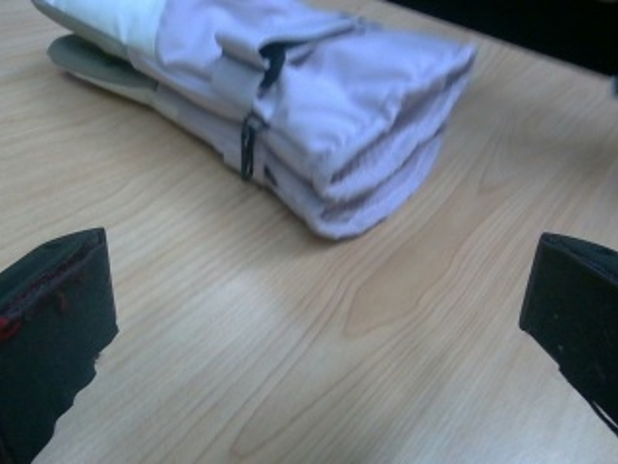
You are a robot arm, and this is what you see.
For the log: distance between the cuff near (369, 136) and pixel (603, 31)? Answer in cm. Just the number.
37.8
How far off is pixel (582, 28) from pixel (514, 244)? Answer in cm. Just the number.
32.4
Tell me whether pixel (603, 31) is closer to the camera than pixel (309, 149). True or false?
false
